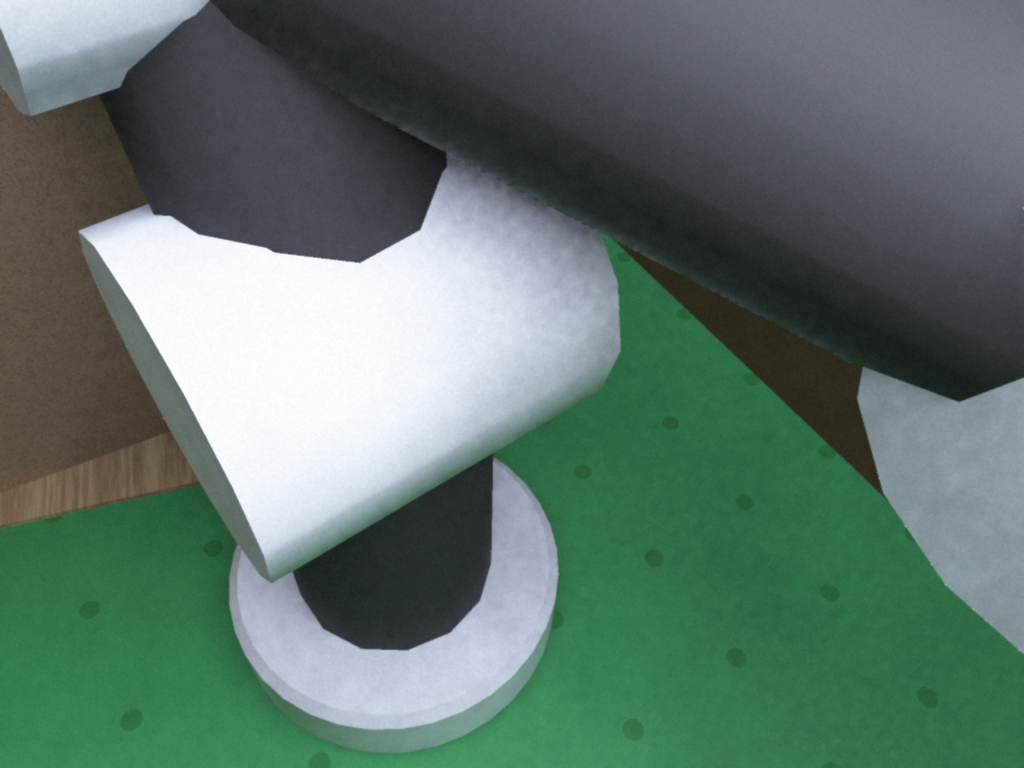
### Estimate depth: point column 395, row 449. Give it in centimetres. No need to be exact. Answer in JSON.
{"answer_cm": 22}

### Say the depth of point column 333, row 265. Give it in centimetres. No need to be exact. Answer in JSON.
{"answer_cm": 20}

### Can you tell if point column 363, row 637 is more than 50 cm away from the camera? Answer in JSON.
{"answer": false}

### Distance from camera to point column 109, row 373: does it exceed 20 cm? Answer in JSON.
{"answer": true}

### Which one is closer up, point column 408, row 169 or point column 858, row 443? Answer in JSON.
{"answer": "point column 408, row 169"}

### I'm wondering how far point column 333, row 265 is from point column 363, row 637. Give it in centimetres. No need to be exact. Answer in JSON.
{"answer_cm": 17}

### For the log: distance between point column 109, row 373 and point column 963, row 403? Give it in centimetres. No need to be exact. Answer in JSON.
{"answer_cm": 35}

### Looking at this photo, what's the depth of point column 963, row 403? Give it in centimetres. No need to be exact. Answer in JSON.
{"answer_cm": 16}

